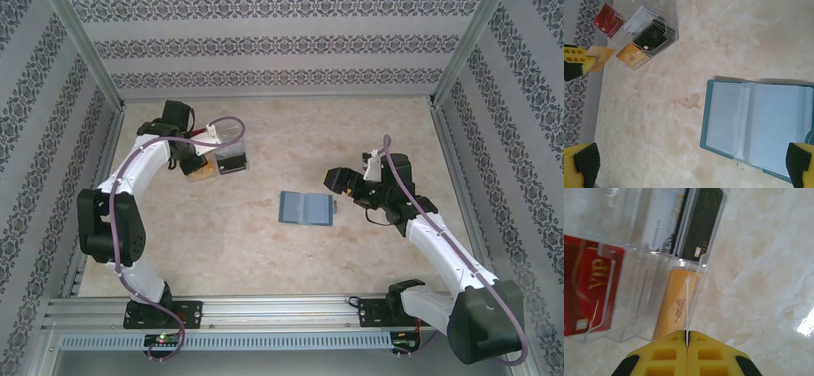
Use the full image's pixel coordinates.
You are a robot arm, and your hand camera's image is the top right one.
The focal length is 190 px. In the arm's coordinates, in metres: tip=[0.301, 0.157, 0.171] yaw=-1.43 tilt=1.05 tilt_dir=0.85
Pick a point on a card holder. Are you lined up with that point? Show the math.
Card holder: pixel (761, 124)
Spot straight below the gripper: (810, 141)
Offset right in the image ≈ -0.049 m
Offset up in the image ≈ 0.018 m
Image right, in the arm's axes = (cos(yaw), sin(yaw)) = (cos(-1.43), sin(-1.43)) = (0.140, -0.990)
Image up, in the arm's axes = (-sin(yaw), cos(yaw)) = (0.990, 0.140)
Move = offset right × image right + offset up × image up = -0.049 × (0.140, -0.990) + 0.018 × (0.990, 0.140) = (0.011, 0.051) m
Target = tip + move = (0.301, 0.157) + (0.011, 0.051) = (0.312, 0.208) m
Length of the move = √(0.011² + 0.051²) = 0.052 m
Lined up (within 0.02 m)? 0.052 ≥ 0.02, so no
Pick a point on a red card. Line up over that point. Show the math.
Red card: pixel (608, 20)
Spot straight below the gripper: (810, 141)
Offset right in the image ≈ -0.352 m
Offset up in the image ≈ 0.260 m
Image right, in the arm's axes = (cos(yaw), sin(yaw)) = (cos(-1.43), sin(-1.43)) = (0.140, -0.990)
Image up, in the arm's axes = (-sin(yaw), cos(yaw)) = (0.990, 0.140)
Move = offset right × image right + offset up × image up = -0.352 × (0.140, -0.990) + 0.260 × (0.990, 0.140) = (0.208, 0.385) m
Target = tip + move = (0.301, 0.157) + (0.208, 0.385) = (0.509, 0.542) m
Length of the move = √(0.208² + 0.385²) = 0.438 m
Already lined up (within 0.02 m)? 0.438 ≥ 0.02, so no
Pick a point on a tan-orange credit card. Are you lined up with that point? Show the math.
Tan-orange credit card: pixel (601, 56)
Spot straight below the gripper: (810, 141)
Offset right in the image ≈ -0.338 m
Offset up in the image ≈ 0.165 m
Image right, in the arm's axes = (cos(yaw), sin(yaw)) = (cos(-1.43), sin(-1.43)) = (0.140, -0.990)
Image up, in the arm's axes = (-sin(yaw), cos(yaw)) = (0.990, 0.140)
Move = offset right × image right + offset up × image up = -0.338 × (0.140, -0.990) + 0.165 × (0.990, 0.140) = (0.116, 0.358) m
Target = tip + move = (0.301, 0.157) + (0.116, 0.358) = (0.417, 0.515) m
Length of the move = √(0.116² + 0.358²) = 0.376 m
Lined up (within 0.02 m)? 0.376 ≥ 0.02, so no
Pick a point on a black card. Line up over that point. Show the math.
Black card: pixel (652, 37)
Spot straight below the gripper: (810, 141)
Offset right in the image ≈ -0.256 m
Offset up in the image ≈ 0.200 m
Image right, in the arm's axes = (cos(yaw), sin(yaw)) = (cos(-1.43), sin(-1.43)) = (0.140, -0.990)
Image up, in the arm's axes = (-sin(yaw), cos(yaw)) = (0.990, 0.140)
Move = offset right × image right + offset up × image up = -0.256 × (0.140, -0.990) + 0.200 × (0.990, 0.140) = (0.162, 0.281) m
Target = tip + move = (0.301, 0.157) + (0.162, 0.281) = (0.463, 0.438) m
Length of the move = √(0.162² + 0.281²) = 0.324 m
Already lined up (within 0.02 m)? 0.324 ≥ 0.02, so no
